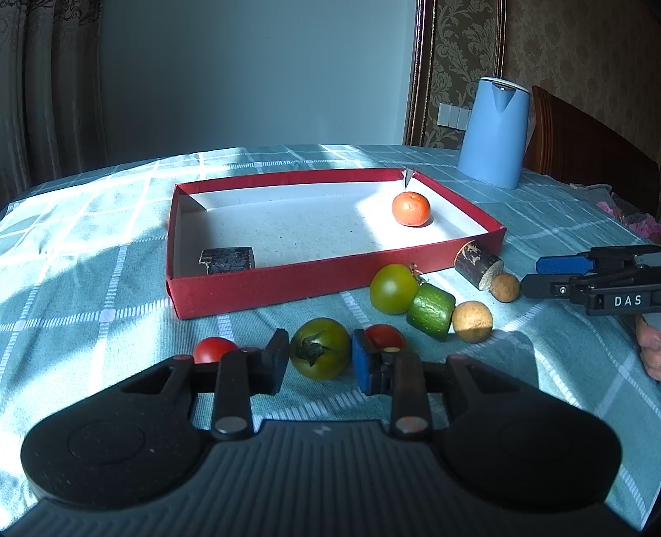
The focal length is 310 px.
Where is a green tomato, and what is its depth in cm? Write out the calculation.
Position in the image: (393, 288)
Edge pixels: (381, 311), (404, 266)
Apparent size = sqrt((404 - 381)^2 + (311 - 266)^2) = 51 px
Actual size ≈ 3.5 cm
Distance from the camera = focal length * actual size / apparent size = 310 * 3.5 / 51 = 21.3 cm
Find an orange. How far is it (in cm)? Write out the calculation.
Position in the image: (412, 209)
Edge pixels: (391, 208), (430, 208)
Apparent size = 430 - 391 = 39 px
Actual size ≈ 4.3 cm
Distance from the camera = focal length * actual size / apparent size = 310 * 4.3 / 39 = 34.2 cm
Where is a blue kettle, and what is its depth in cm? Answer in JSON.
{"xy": [494, 140], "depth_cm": 52.7}
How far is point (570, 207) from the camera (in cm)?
53.1
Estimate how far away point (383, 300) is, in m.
0.202
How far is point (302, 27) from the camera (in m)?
0.881
